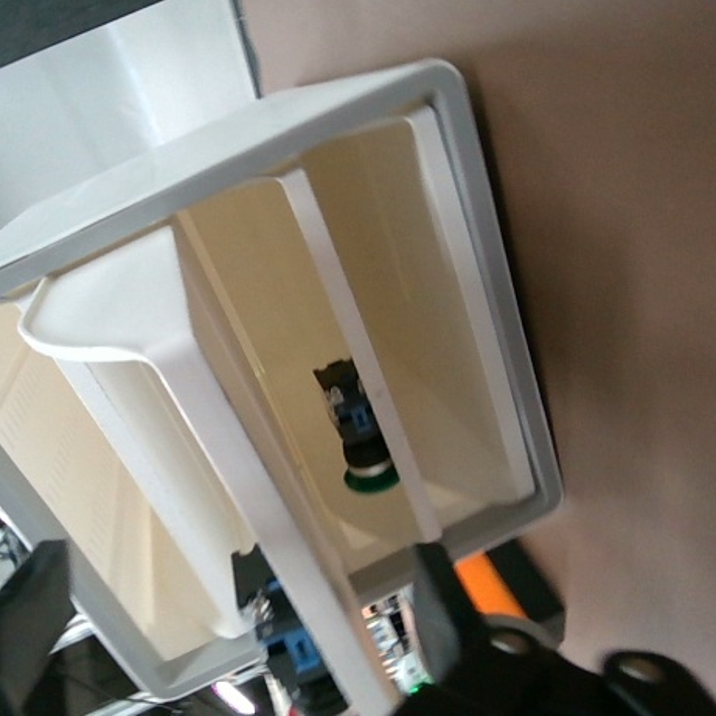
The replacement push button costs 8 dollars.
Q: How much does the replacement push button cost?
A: 8 dollars
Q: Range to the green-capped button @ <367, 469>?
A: 358 millimeters.
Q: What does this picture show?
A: A tilted close-up of a white and grey plastic bin with dividers, holding a dark push-button part with a green end, with black gripper fingers at the bottom edge.
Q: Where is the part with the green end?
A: It is inside the divided plastic bin.
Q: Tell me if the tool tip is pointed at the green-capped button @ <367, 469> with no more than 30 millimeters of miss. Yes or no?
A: No.
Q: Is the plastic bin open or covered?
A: Open
